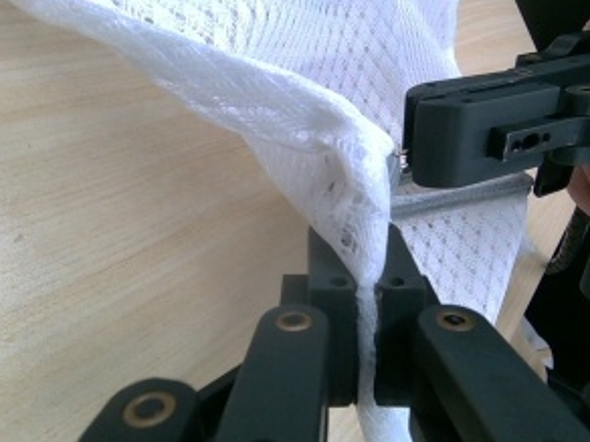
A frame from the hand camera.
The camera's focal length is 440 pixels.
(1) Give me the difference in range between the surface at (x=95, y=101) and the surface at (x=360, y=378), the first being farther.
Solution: 44 mm
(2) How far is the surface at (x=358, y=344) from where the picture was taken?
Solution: 80 mm
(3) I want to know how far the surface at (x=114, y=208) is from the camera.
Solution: 122 mm
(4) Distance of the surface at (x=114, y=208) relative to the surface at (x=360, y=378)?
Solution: 82 mm
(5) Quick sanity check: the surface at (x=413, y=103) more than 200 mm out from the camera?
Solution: nope
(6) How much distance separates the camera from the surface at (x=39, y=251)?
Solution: 108 mm
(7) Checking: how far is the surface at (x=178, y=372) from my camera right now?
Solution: 122 mm
